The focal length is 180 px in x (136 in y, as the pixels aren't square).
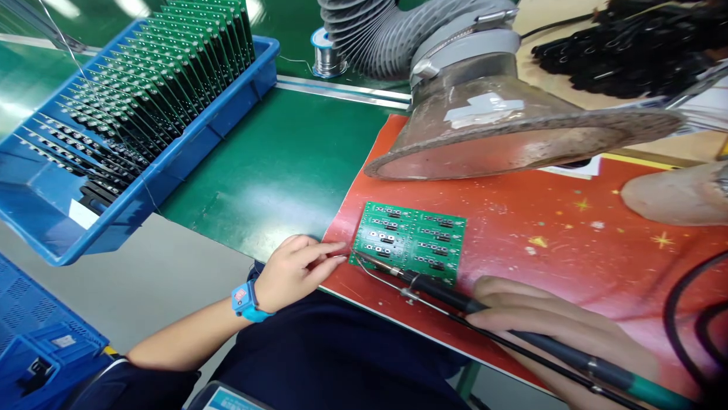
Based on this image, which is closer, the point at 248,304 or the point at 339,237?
the point at 248,304

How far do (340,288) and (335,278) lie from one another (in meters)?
0.02

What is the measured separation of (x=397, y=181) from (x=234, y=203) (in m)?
0.26

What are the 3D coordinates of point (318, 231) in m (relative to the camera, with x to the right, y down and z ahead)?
(-0.063, 0.051, 0.265)

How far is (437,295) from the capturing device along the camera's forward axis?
0.21 meters

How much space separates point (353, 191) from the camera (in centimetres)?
29.1

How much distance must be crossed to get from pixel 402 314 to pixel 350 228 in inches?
5.83

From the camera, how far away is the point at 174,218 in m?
0.22

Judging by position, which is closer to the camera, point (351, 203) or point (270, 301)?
point (270, 301)

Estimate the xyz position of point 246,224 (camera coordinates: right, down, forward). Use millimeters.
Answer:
(-174, 40, 242)

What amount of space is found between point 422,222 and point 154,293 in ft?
4.55

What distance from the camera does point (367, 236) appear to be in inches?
10.46

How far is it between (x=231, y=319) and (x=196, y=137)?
0.34 metres

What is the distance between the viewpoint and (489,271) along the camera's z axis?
300mm

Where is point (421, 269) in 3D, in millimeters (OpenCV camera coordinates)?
(63, 103, 269)

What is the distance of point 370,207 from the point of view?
0.913 feet

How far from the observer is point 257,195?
0.26 meters

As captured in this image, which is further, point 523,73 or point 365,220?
point 523,73

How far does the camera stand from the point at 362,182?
29.7cm

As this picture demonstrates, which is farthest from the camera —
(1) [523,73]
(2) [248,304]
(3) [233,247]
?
(1) [523,73]

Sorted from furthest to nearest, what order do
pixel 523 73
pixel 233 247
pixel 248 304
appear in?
pixel 523 73
pixel 233 247
pixel 248 304

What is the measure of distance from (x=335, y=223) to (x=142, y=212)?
320 mm

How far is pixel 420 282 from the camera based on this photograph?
21.2 centimetres
